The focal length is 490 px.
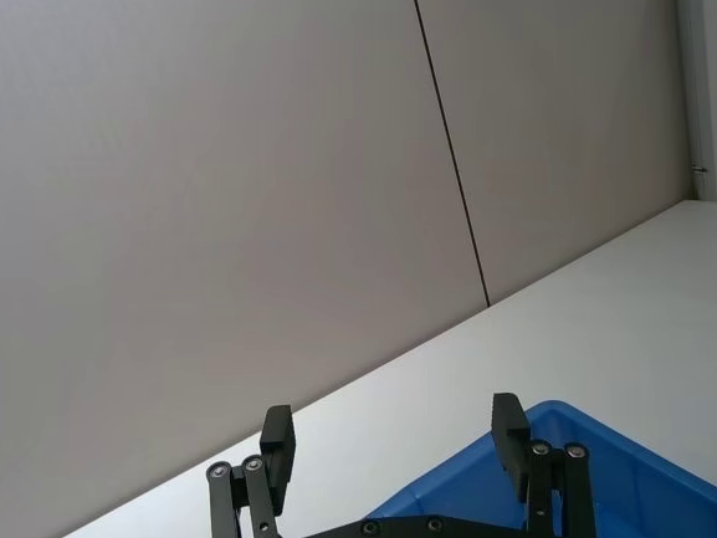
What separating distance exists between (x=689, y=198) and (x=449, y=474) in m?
0.738

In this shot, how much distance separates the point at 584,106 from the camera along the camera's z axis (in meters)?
0.664

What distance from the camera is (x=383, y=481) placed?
16.26 inches

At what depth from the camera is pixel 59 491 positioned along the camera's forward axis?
45.1 centimetres

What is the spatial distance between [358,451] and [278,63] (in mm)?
383

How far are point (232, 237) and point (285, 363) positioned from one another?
5.85 inches

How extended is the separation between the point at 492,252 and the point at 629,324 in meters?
0.186

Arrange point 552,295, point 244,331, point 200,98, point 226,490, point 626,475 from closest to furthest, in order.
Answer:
point 226,490 → point 626,475 → point 200,98 → point 244,331 → point 552,295

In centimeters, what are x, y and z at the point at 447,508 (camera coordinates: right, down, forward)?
(5.5, 14.7, 30.4)

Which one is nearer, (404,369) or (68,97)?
(68,97)

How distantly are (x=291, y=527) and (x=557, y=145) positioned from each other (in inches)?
22.06

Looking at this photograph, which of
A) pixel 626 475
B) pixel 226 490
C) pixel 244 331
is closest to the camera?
pixel 226 490

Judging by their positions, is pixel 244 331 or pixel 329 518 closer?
pixel 329 518

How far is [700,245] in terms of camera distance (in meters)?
0.633

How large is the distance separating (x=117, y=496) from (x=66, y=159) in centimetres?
31.7

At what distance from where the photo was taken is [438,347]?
59.4 centimetres

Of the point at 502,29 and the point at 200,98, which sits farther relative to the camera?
the point at 502,29

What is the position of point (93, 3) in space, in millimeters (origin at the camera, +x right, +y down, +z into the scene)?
(-225, -226, 408)

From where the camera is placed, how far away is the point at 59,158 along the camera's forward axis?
41.4cm

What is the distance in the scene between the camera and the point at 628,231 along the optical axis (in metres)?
0.746

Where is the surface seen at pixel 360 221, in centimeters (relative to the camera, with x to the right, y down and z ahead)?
(0.3, -5.3, 55.0)

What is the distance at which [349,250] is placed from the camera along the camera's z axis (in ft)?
1.804

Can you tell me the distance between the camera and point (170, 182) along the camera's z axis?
45.7cm
